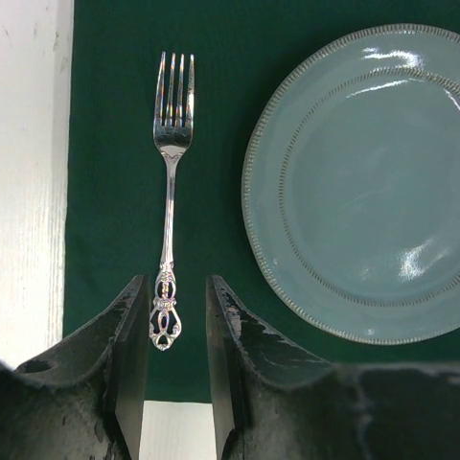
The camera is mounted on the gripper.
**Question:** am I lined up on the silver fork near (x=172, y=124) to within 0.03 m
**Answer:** no

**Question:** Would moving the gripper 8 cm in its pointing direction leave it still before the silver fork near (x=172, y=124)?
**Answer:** yes

